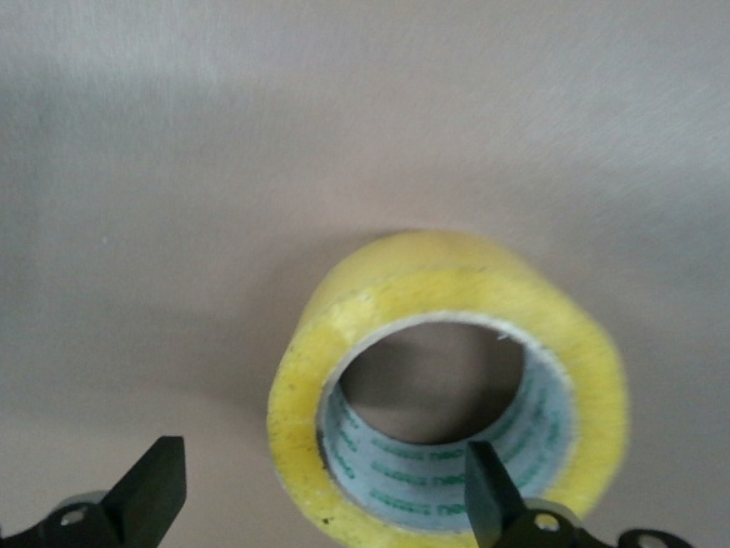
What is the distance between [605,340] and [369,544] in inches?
4.50

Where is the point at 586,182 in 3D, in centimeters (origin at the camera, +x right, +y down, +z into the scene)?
(7.7, -3.2, 16.9)

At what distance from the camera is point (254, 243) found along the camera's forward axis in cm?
18.0

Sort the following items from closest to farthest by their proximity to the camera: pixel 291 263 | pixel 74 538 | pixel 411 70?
1. pixel 74 538
2. pixel 411 70
3. pixel 291 263

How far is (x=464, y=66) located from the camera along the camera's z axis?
0.16m

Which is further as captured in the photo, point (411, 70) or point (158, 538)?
point (411, 70)

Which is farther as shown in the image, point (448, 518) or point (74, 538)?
point (448, 518)

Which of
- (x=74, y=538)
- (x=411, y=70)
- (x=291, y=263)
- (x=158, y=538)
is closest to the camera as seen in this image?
(x=74, y=538)

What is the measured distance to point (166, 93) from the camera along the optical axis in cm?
16.7

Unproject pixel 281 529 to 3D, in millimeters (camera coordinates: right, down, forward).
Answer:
(-38, 117, 217)

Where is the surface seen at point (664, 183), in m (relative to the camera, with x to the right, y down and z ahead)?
(0.103, -0.031, 0.168)

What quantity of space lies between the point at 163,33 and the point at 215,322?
0.340ft

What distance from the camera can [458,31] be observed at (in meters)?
0.16

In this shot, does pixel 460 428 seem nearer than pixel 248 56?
No

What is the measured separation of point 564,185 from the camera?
17.0 centimetres

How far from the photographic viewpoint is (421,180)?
171 mm

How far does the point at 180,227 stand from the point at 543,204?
5.19 inches

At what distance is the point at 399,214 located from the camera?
175 mm

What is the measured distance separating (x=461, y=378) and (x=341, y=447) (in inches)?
2.15

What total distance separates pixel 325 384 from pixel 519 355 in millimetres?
86

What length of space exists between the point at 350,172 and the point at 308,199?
0.060ft

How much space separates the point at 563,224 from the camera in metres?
0.17

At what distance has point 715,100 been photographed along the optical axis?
0.16 metres
